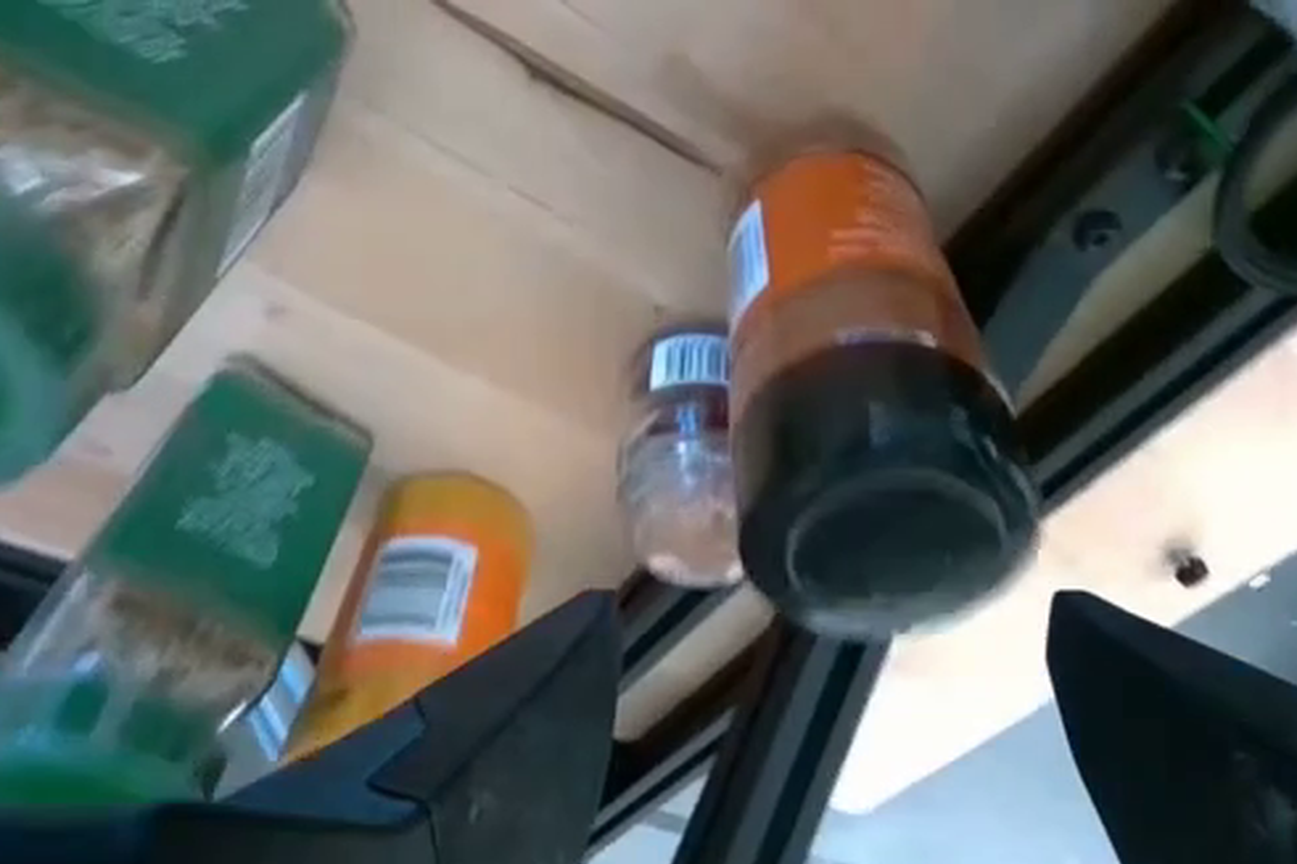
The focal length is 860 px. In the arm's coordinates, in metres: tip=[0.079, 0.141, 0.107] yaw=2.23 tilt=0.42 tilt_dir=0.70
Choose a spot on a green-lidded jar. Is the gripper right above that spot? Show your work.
Green-lidded jar: at (151, 646)
Where the gripper would land: (830, 519)
Gap right in the image ≈ -0.130 m
Gap up in the image ≈ -0.051 m
Image right, in the arm's axes = (cos(yaw), sin(yaw)) = (cos(2.23), sin(2.23)) = (-0.612, 0.790)
Image up, in the arm's axes = (-sin(yaw), cos(yaw)) = (-0.790, -0.612)
Move = gap right × image right + gap up × image up = -0.130 × (-0.612, 0.790) + (-0.051) × (-0.790, -0.612) = (0.120, -0.071) m
Target = tip + move = (0.079, 0.141) + (0.120, -0.071) = (0.199, 0.070) m
Length of the move = √(0.120² + (-0.071)²) = 0.139 m
Lined up (within 0.02 m)? 0.139 ≥ 0.02, so no
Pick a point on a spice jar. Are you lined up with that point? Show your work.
Spice jar: at (886, 500)
Where the gripper would land: (830, 519)
Gap right in the image ≈ 0.007 m
Gap up in the image ≈ 0.003 m
Image right, in the arm's axes = (cos(yaw), sin(yaw)) = (cos(2.23), sin(2.23)) = (-0.612, 0.790)
Image up, in the arm's axes = (-sin(yaw), cos(yaw)) = (-0.790, -0.612)
Move = gap right × image right + gap up × image up = 0.007 × (-0.612, 0.790) + 0.003 × (-0.790, -0.612) = (-0.007, 0.004) m
Target = tip + move = (0.079, 0.141) + (-0.007, 0.004) = (0.072, 0.145) m
Length of the move = √((-0.007)² + 0.004²) = 0.008 m
Lined up (within 0.02 m)? 0.008 < 0.02, so yes
